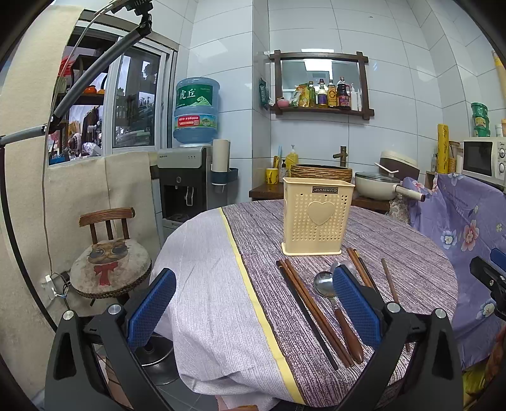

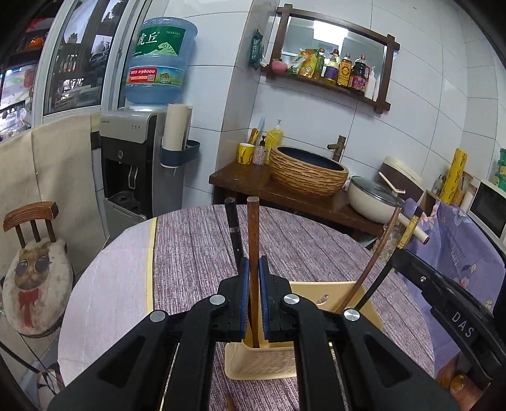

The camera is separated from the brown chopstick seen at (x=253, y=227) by 11.1 centimetres.
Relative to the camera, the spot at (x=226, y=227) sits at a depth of 49.0 centimetres.
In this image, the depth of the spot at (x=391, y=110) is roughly 81.9 centimetres.
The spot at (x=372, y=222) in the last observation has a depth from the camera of 72.1 centimetres.
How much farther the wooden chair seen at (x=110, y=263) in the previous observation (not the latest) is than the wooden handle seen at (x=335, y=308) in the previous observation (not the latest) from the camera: 25.0 centimetres.
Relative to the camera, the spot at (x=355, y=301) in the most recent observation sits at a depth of 18.7 centimetres.
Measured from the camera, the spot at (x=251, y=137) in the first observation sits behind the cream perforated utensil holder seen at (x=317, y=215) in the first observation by 69.6 centimetres.
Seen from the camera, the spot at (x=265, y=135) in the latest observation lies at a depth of 109.3 centimetres.
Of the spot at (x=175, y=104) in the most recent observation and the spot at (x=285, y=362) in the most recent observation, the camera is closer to the spot at (x=285, y=362) in the most recent observation.
